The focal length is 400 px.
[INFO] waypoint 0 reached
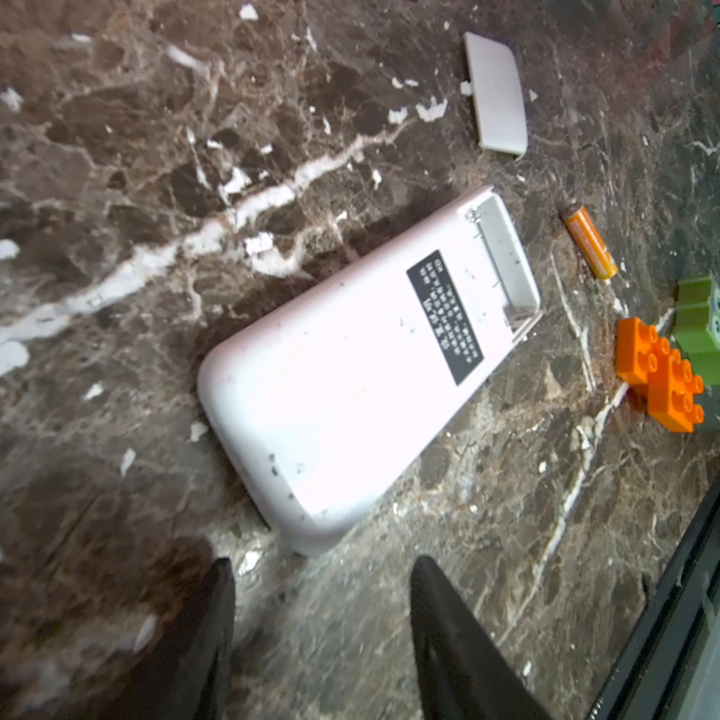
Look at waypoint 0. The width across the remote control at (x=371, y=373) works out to 5.2 centimeters.
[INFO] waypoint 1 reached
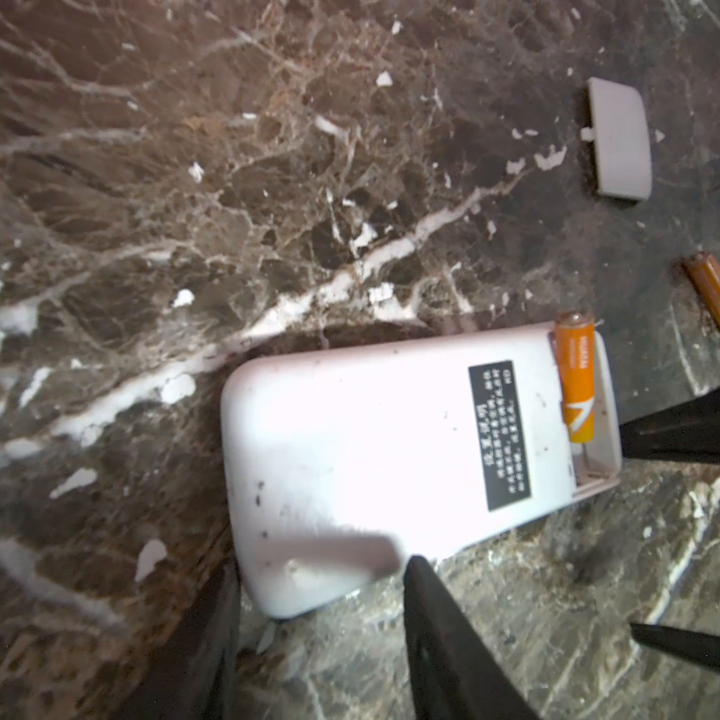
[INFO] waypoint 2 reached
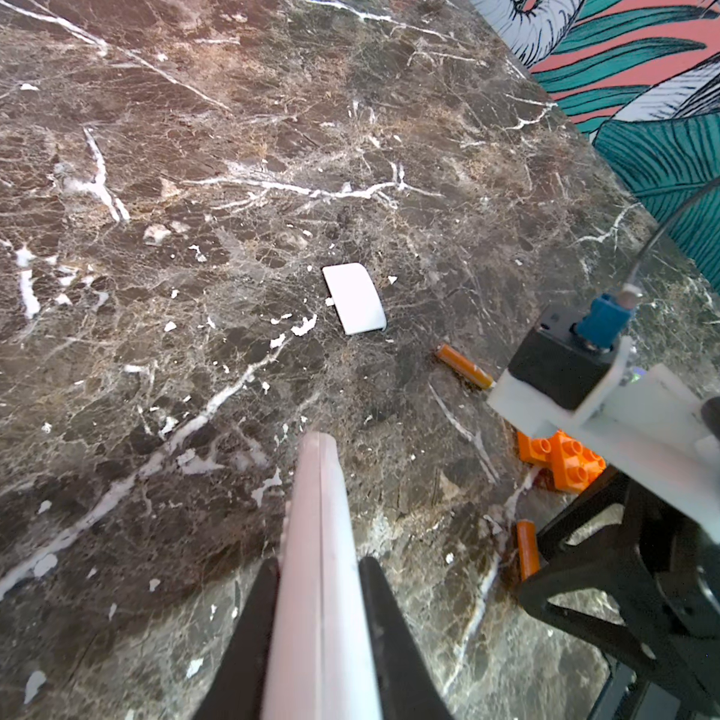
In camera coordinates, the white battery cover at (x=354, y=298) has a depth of 27.0 centimeters.
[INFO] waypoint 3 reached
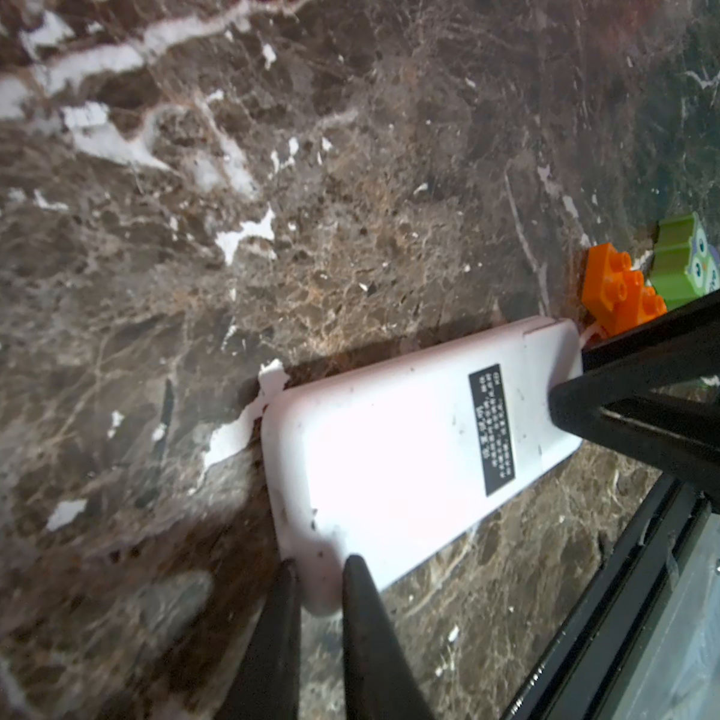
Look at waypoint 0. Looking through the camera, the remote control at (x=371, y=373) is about 10.6 centimeters away.
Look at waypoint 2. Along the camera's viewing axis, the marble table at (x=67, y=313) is 20.2 centimeters out.
